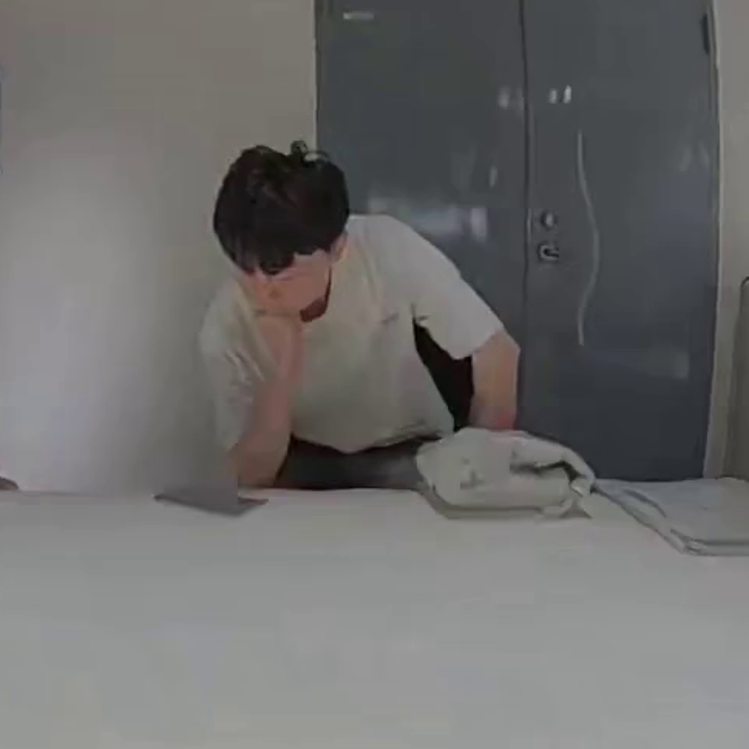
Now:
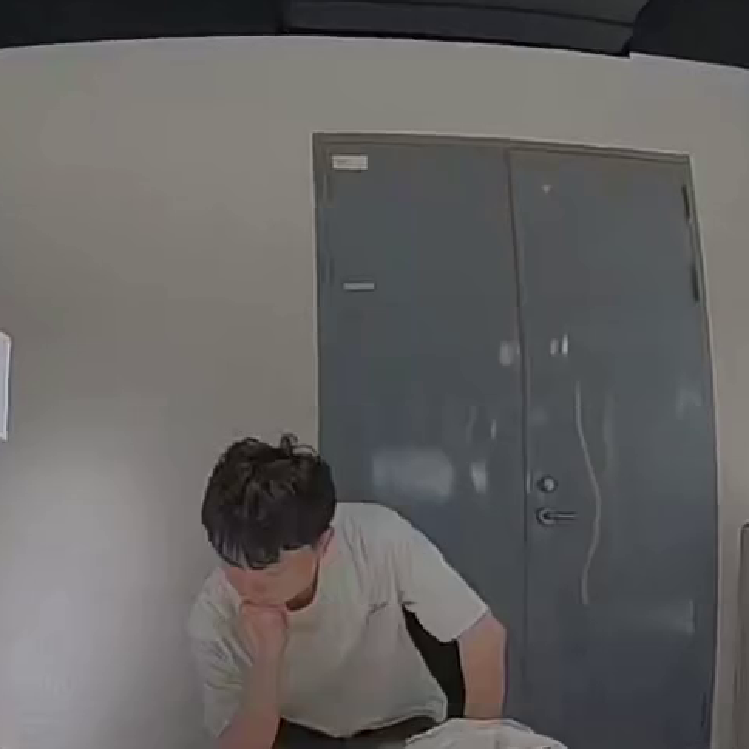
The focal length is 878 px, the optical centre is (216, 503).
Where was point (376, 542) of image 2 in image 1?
[389, 252]
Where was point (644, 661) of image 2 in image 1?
[638, 405]
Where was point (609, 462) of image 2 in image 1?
[612, 204]
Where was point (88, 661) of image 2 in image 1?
[87, 396]
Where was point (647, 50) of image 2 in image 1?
out of view
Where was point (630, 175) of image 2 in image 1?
out of view
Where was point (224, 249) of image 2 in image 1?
out of view
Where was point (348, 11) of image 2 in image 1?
out of view
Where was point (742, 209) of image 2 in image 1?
out of view
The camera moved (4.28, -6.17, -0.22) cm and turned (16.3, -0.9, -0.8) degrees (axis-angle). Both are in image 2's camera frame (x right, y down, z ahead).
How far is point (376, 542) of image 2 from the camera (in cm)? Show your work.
Match in image 1: (389, 252)
Lens distortion: too large to triangulate
Depth by eye ≈ 148.1 cm
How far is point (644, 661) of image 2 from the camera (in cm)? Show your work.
Match in image 1: (638, 405)
Lens distortion: too large to triangulate
Depth by eye ≈ 280.3 cm
